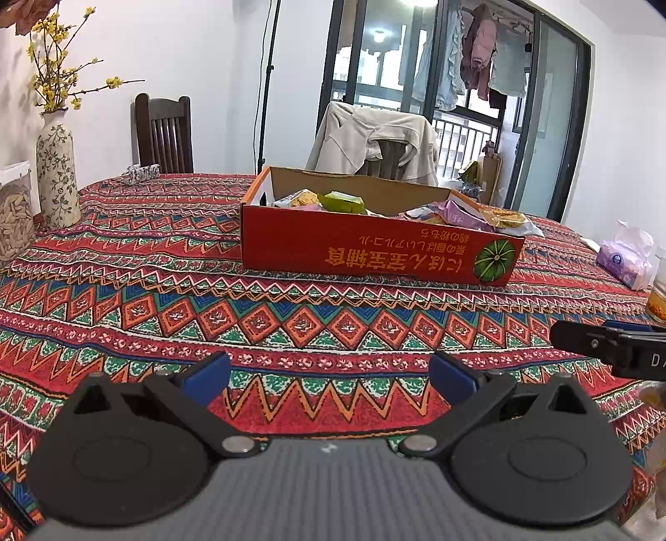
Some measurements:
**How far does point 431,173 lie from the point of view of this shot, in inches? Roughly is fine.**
47 inches from the camera.

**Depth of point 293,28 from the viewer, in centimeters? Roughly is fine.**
Point 293,28 sits about 142 centimeters away.

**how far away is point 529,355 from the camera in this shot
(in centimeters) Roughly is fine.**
The depth is 24 centimeters.

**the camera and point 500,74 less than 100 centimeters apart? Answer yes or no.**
No

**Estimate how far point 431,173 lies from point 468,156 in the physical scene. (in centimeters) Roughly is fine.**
I'd say 312 centimeters.

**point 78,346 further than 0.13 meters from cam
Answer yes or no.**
Yes

